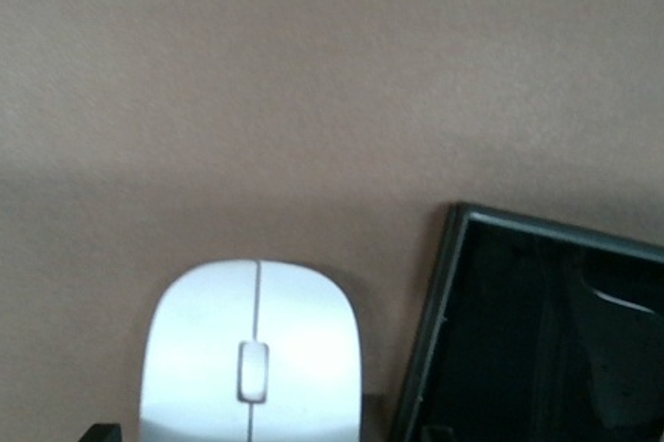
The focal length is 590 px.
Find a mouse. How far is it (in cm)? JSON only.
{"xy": [251, 377], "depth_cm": 14.7}
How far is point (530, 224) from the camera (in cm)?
15.3
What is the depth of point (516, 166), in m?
0.165
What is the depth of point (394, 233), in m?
0.166
